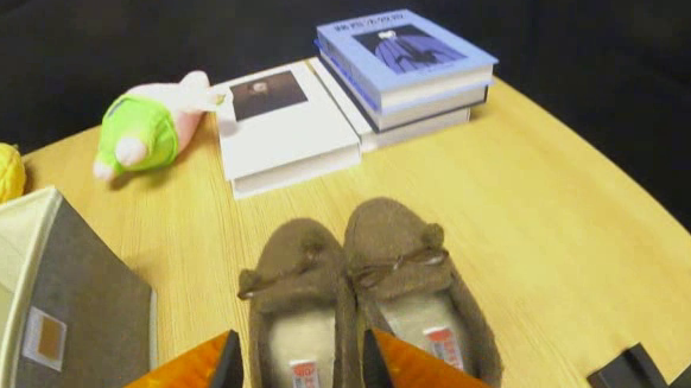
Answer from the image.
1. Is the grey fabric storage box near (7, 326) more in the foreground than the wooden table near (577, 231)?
yes
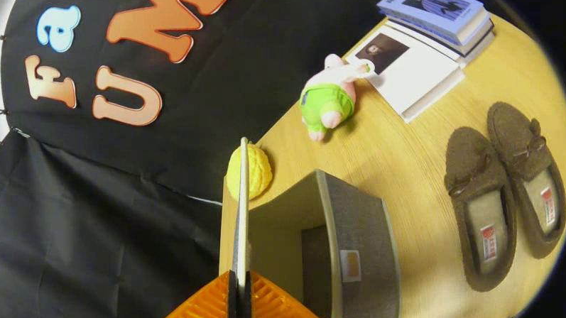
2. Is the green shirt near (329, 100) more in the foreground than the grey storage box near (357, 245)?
no
